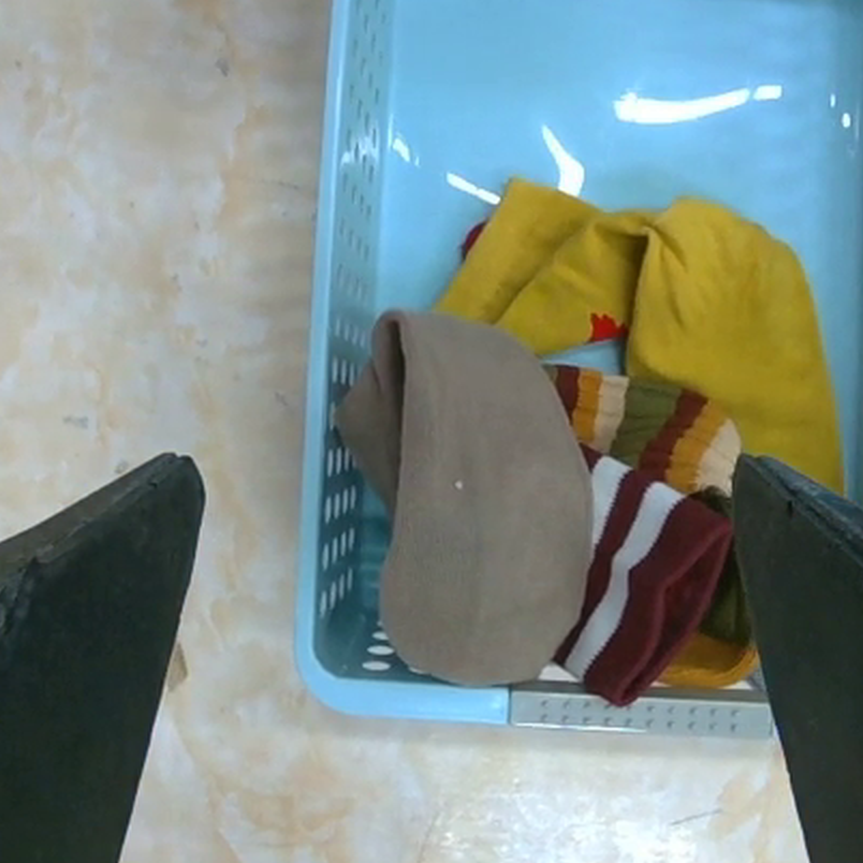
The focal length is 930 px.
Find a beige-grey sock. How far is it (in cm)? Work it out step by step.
Location: (451, 421)
Edges: (431, 314), (516, 680)
Size in pixels = sqrt((516 - 431)^2 + (680 - 314)^2) = 376 px
Real size: about 11.2 cm
Distance from the camera = focal length * real size / size in pixels = 930 * 11.2 / 376 = 27.7 cm
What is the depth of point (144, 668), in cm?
12.4
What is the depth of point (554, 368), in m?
0.35
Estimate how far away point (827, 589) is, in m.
0.11
